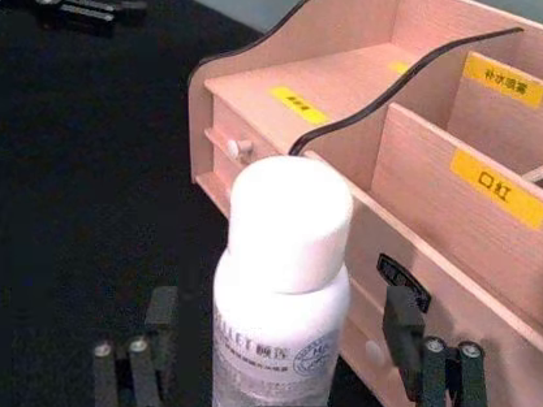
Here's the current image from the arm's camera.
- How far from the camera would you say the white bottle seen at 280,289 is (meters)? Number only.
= 0.146
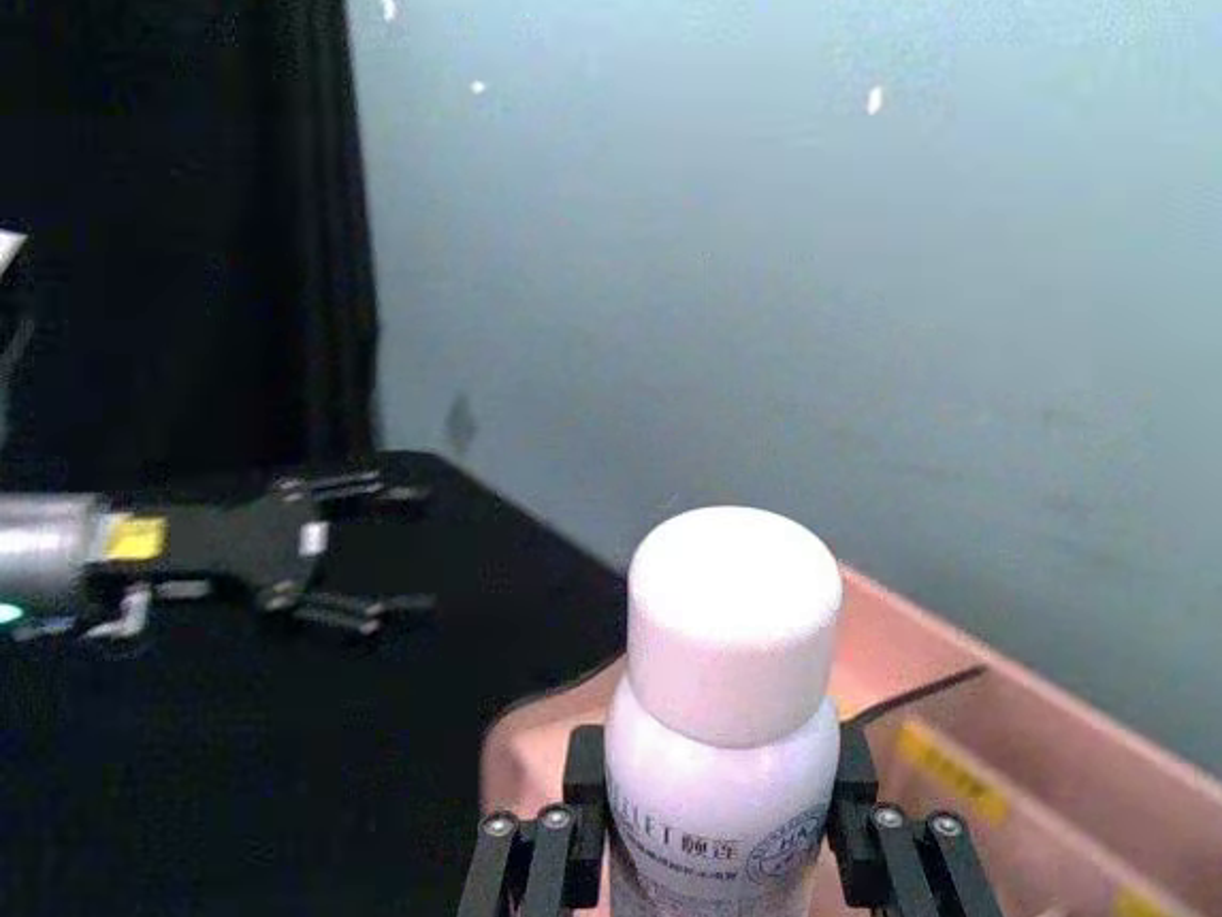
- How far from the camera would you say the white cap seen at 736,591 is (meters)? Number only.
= 0.122
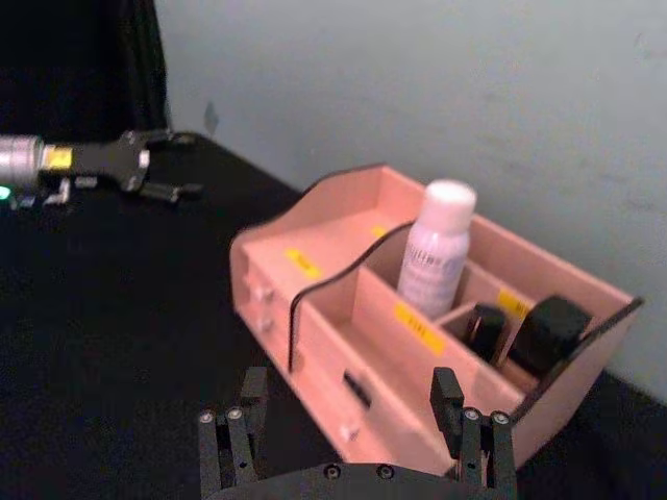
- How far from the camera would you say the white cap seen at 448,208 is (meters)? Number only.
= 0.272
